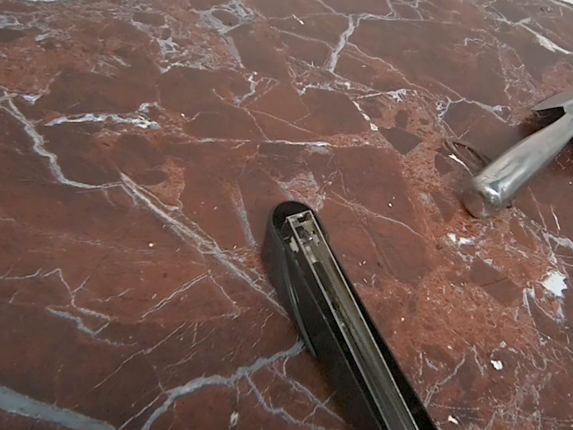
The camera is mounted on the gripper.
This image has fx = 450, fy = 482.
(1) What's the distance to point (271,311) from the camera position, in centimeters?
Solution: 21.7 centimeters or so.
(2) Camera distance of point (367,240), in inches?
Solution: I'd estimate 10.0 inches.
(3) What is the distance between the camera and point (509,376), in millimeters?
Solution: 228 millimeters or so.
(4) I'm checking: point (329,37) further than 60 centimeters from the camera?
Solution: Nope.
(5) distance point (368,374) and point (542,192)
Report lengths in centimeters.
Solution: The distance is about 21.8 centimeters.
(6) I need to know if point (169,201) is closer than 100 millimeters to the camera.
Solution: Nope.
